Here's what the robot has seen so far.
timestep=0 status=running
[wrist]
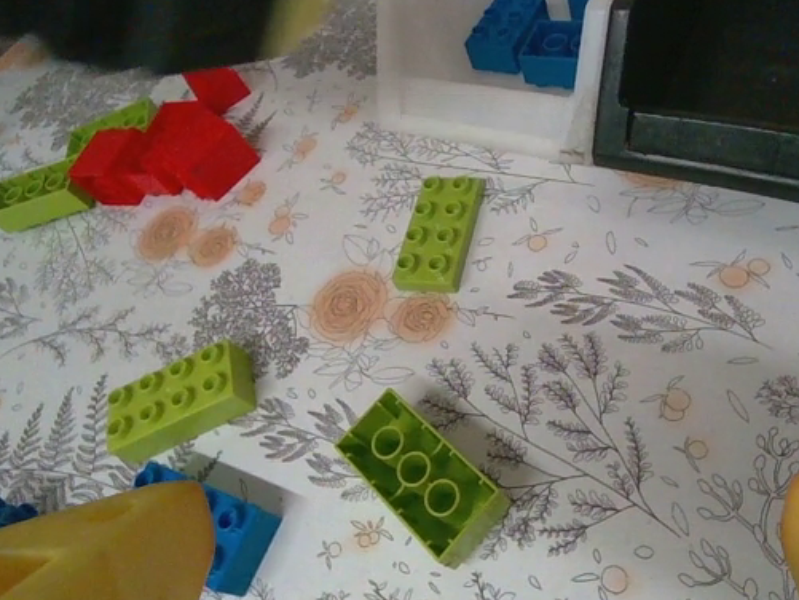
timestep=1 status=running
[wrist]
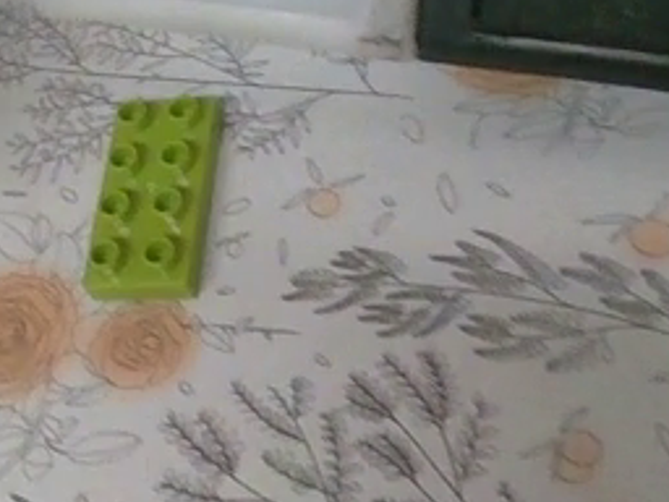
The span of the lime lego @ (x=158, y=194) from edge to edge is 1.3 inches.
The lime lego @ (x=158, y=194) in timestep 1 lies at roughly 11.4 inches from the camera.
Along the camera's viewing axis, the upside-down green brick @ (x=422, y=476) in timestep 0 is 9.5 inches out.
